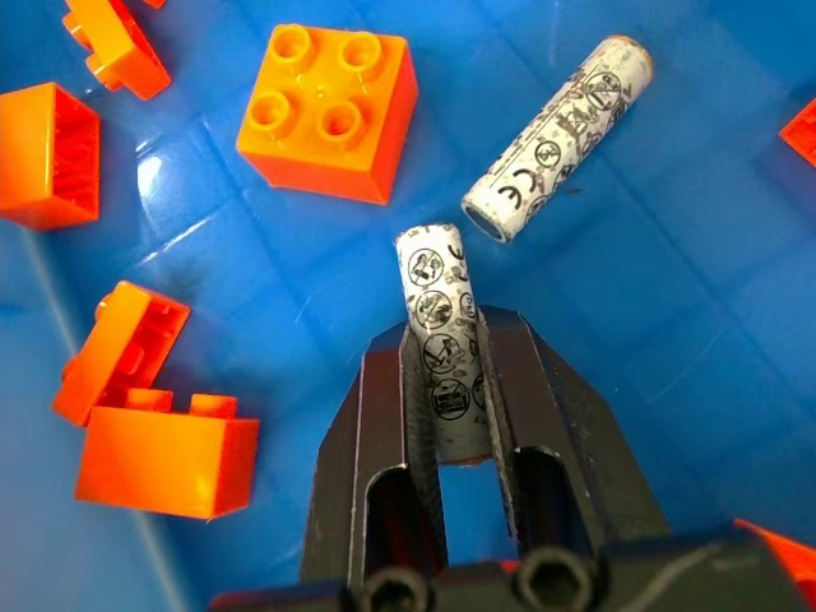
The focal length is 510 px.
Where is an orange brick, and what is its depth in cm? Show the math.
Location: (333, 101)
Edges: (315, 191), (342, 30)
Apparent size = sqrt((342 - 315)^2 + (191 - 30)^2) = 163 px
Physical size: about 3.5 cm
Depth = focal length * physical size / apparent size = 510 * 3.5 / 163 = 11.0 cm
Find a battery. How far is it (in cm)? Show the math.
Location: (545, 153)
Edges: (479, 228), (641, 46)
Apparent size = sqrt((641 - 479)^2 + (228 - 46)^2) = 244 px
Physical size: about 5.3 cm
Depth = focal length * physical size / apparent size = 510 * 5.3 / 244 = 11.1 cm
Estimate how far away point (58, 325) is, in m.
0.127
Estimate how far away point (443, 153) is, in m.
0.120
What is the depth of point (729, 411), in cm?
10.2
